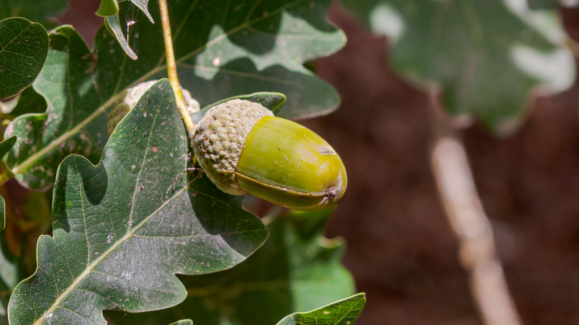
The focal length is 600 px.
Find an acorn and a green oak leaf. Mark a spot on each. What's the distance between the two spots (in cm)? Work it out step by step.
Acorn: at (267, 156), depth ≈ 10.6 cm
Green oak leaf: at (60, 114), depth ≈ 12.5 cm
Difference in the image plane ≈ 4.5 cm
Depth difference = 12.5 - 10.6 = 1.9 cm
Total distance = √(difference in the image plane² + depth difference²) = √(4.5² + 1.9²) = 4.9 cm
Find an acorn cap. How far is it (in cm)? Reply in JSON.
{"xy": [225, 140], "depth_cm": 10.8}
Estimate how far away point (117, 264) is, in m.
0.106
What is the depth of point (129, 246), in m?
0.107
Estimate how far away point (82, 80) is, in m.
0.126
